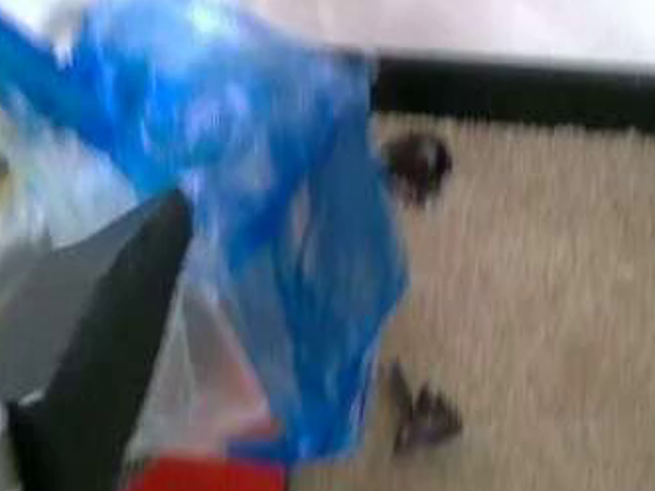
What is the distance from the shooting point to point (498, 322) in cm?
45.2

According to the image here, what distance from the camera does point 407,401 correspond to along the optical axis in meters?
0.43

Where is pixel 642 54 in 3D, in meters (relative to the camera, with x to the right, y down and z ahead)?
(0.242, -0.110, 0.476)

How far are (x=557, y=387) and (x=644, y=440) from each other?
0.186ft

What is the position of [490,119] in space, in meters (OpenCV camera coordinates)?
(0.140, -0.081, 0.542)

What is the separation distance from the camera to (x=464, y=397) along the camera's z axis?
16.82 inches

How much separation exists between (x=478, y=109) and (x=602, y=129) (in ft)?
0.34

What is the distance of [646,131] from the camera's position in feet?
1.66

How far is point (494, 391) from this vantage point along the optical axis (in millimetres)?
426

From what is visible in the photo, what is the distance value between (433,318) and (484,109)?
6.22 inches

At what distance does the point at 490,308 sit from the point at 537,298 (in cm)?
3.5

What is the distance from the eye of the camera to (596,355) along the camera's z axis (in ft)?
1.40

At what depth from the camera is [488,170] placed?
1.715ft

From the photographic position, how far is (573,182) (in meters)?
0.50

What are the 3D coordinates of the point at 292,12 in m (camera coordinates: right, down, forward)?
(-0.029, -0.148, 0.542)

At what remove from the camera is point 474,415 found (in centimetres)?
42.0
